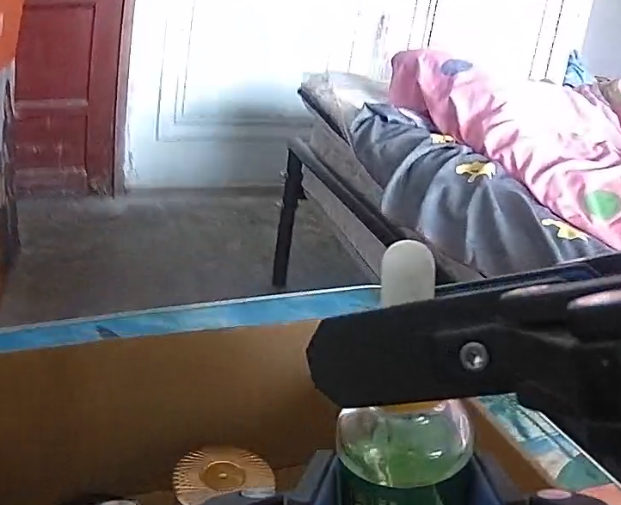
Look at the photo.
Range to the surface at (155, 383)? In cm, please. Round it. 34
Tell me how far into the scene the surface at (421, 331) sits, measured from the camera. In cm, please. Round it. 10
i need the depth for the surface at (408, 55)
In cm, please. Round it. 112
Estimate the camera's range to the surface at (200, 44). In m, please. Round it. 1.94
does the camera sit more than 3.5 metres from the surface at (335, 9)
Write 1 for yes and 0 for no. 0
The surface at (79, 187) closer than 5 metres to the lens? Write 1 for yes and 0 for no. 1
